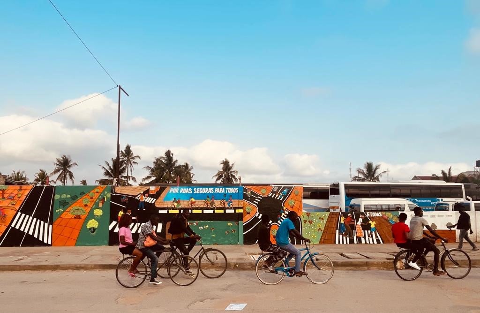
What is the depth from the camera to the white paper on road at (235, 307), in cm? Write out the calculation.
Edge pixels: (226, 307), (245, 307)
Real size parallel to the image plane ≈ 31.1 cm
Size in pixels = 245 - 226 = 19 px
Focal length ≈ 410 px
Depth = focal length * real size / size in pixels = 410 * 31.1 / 19 = 671.1 cm
